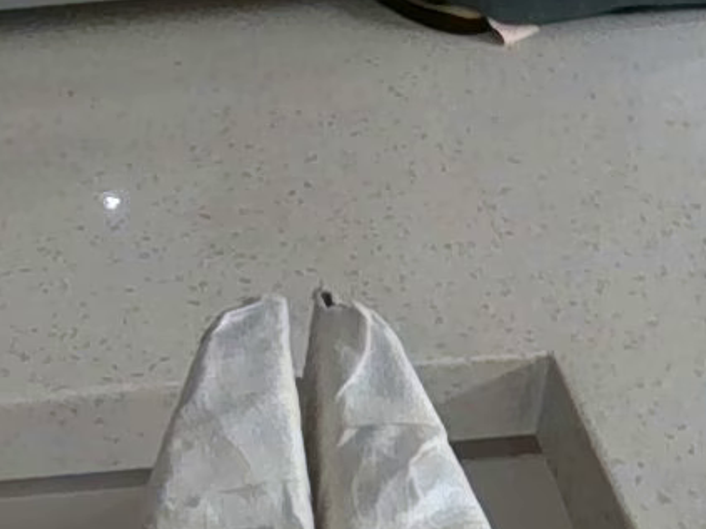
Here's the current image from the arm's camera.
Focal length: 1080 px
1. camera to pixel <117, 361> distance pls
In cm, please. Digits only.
33.2
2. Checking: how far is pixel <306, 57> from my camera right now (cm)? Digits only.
48.6
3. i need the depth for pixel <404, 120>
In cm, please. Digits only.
44.8
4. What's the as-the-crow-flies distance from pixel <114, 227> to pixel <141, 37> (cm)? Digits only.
13.7
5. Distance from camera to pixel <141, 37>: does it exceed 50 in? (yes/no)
no
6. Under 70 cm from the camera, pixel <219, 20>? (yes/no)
yes
